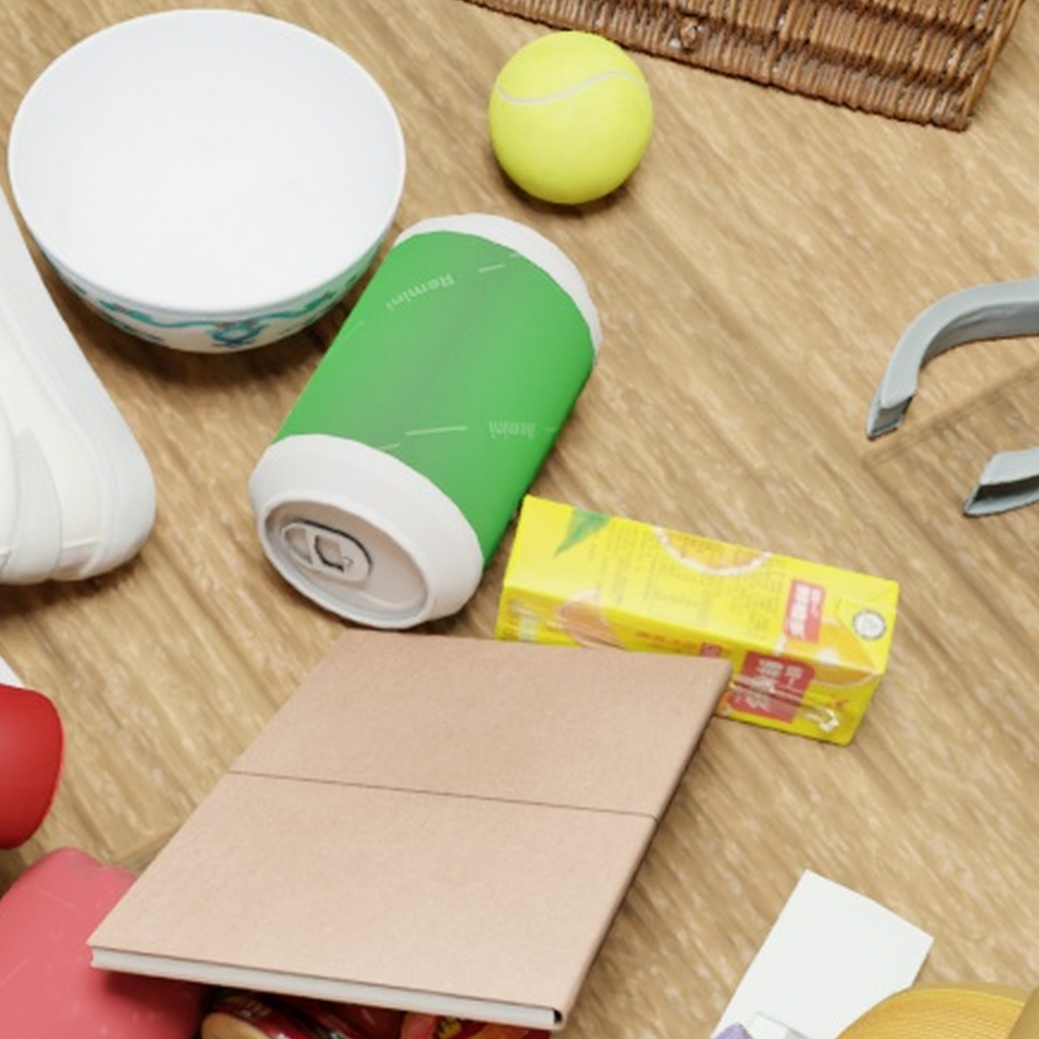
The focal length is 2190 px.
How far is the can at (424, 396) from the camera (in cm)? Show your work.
Edge pixels: (533, 230), (318, 606)
Physical span ≈ 15.6 cm
Span in the image = √((533 − 318)² + (606 − 230)²) = 433 px
Distance from the camera = focal length × physical span ÷ span in the image = 2190 × 15.6 ÷ 433 = 78.9 cm
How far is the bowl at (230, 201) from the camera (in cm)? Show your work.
Edge pixels: (9, 181), (405, 181)
Physical span ≈ 15.1 cm
Span in the image = 405 − 9 = 396 px
Distance from the camera = focal length × physical span ÷ span in the image = 2190 × 15.1 ÷ 396 = 83.5 cm
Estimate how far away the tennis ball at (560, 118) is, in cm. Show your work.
Edge pixels: (570, 30), (570, 206)
Physical span ≈ 7.0 cm
Span in the image = 206 − 30 = 176 px
Distance from the camera = focal length × physical span ÷ span in the image = 2190 × 7.0 ÷ 176 = 87.1 cm
